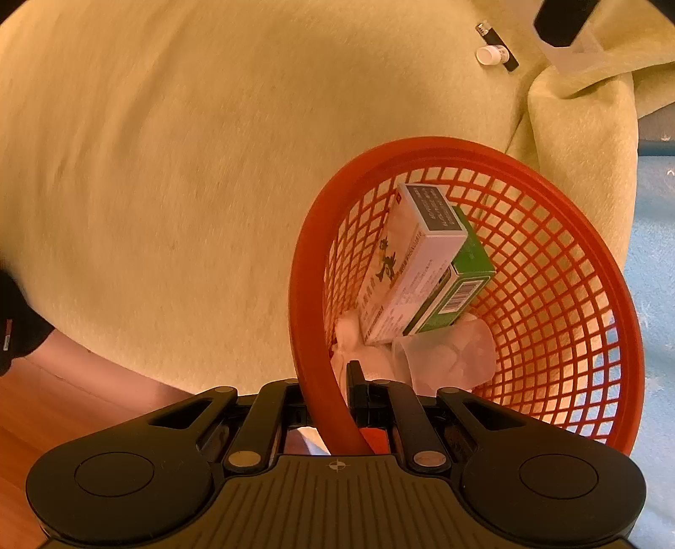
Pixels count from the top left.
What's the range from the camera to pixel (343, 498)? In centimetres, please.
The distance between the lens and pixel (343, 498) is 4.7 centimeters.
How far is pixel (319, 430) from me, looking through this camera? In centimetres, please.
By my estimate, pixel (319, 430) is 8.4 centimeters from the camera.
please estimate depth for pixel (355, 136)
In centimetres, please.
In this image, the depth of pixel (355, 136) is roughly 28.0 centimeters.
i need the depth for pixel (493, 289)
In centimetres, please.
From the viewpoint of this photo, pixel (493, 289) is 20.7 centimeters away.
